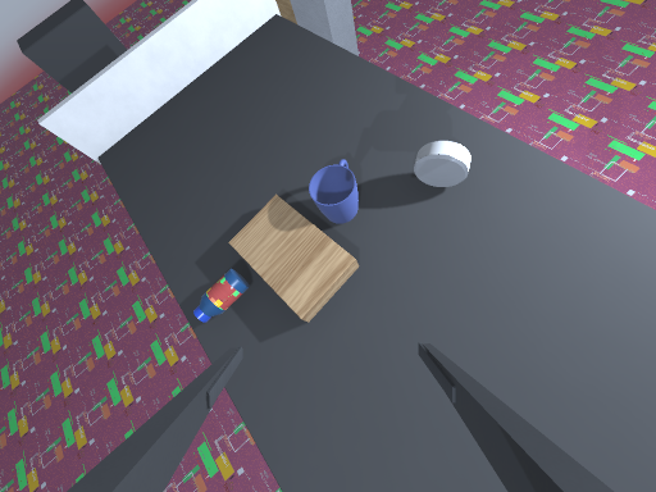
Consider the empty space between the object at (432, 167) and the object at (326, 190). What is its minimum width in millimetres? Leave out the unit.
101
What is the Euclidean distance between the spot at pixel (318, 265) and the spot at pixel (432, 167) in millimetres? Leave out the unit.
244
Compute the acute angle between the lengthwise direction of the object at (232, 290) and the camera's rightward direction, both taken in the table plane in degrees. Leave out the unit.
43
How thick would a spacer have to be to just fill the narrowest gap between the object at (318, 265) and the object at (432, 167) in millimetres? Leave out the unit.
181
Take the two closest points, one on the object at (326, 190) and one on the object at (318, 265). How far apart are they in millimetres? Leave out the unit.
26
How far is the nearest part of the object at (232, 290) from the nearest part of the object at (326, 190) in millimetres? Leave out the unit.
184
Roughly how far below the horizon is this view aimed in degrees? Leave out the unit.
64
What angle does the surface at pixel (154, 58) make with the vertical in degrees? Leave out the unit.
0
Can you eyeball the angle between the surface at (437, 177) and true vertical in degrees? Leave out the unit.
0
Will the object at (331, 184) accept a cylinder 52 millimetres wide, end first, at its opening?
yes
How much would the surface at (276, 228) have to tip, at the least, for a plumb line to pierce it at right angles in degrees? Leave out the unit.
0
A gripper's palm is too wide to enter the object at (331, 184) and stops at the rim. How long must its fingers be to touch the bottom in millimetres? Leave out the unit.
75
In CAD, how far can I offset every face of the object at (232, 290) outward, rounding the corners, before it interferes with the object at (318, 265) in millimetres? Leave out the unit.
29
